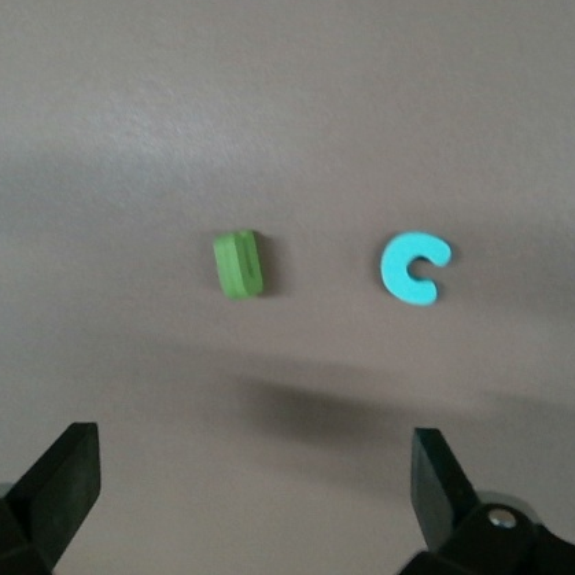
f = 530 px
1. Follow the gripper's pointing line: does it get within 2.3 cm of the green block at x=238, y=262? Answer yes or no.
No
